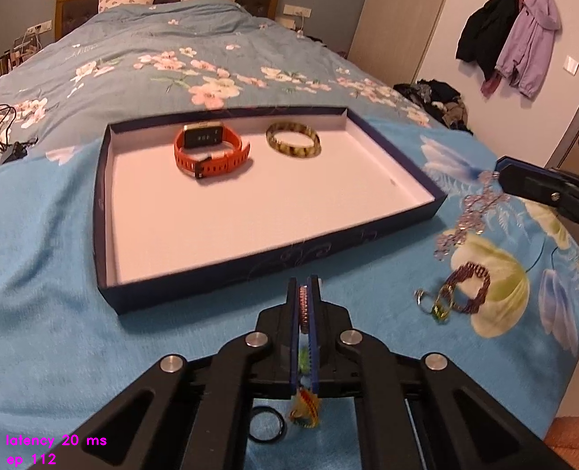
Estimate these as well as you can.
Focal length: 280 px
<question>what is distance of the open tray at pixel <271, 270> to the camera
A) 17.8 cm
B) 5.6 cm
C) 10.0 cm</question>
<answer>A</answer>
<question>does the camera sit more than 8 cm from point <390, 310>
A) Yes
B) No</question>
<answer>A</answer>
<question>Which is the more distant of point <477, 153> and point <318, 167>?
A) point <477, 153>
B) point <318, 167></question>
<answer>A</answer>
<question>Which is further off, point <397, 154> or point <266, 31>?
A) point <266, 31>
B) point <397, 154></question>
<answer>A</answer>
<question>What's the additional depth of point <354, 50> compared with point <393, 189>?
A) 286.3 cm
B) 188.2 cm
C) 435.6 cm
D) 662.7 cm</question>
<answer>B</answer>
